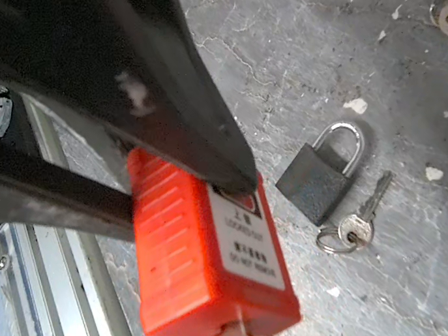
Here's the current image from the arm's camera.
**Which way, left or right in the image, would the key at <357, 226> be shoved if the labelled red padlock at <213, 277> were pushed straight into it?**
Right

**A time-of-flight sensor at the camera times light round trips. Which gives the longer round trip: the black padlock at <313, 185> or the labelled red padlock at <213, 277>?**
The black padlock

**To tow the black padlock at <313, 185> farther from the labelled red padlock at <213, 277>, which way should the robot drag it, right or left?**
Right

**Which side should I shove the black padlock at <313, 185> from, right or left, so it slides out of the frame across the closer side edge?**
Left

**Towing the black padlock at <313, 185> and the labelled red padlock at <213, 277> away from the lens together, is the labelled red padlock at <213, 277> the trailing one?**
Yes

